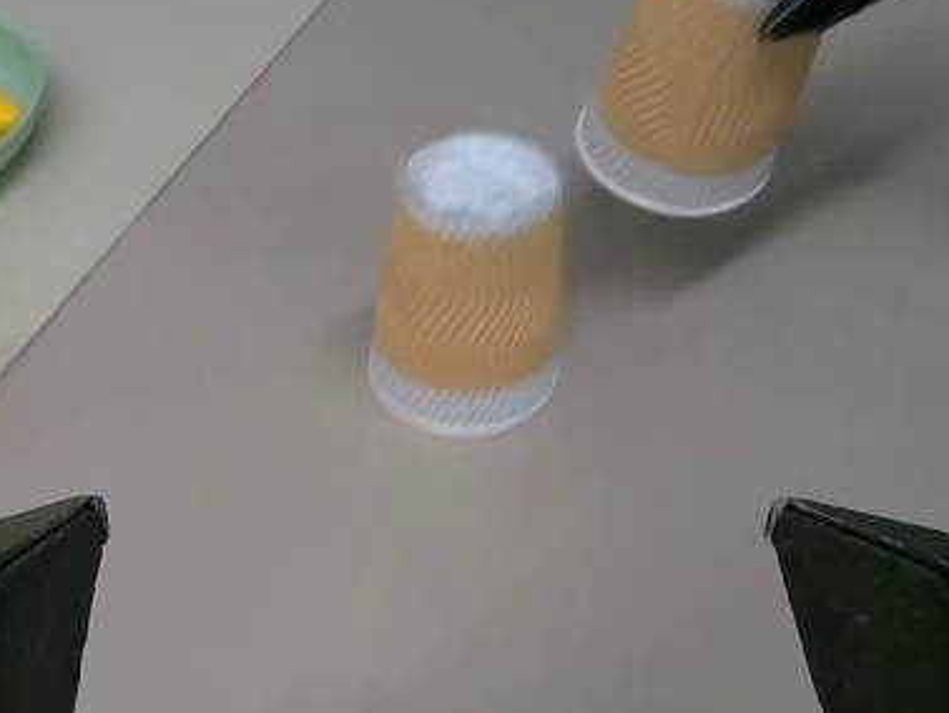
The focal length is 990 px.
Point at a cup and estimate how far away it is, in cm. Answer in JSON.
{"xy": [684, 126], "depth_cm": 32.9}
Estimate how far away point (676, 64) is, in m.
0.318
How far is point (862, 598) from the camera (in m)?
0.085
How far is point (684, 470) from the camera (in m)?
0.337
